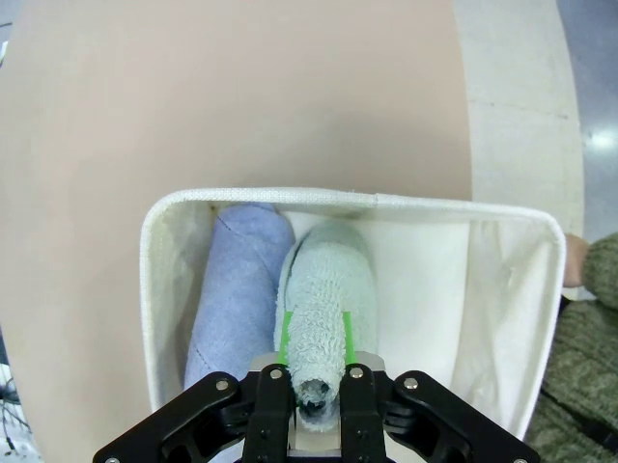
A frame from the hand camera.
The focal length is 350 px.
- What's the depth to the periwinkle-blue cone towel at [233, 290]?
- I'd say 24.6 cm.
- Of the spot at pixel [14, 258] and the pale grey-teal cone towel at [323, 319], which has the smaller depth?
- the pale grey-teal cone towel at [323, 319]
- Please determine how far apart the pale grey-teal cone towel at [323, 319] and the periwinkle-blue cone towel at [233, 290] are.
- About 13.3 cm.
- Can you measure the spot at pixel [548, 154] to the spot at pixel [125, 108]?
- 149.2 cm
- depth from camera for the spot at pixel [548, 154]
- Close to 119.4 cm.
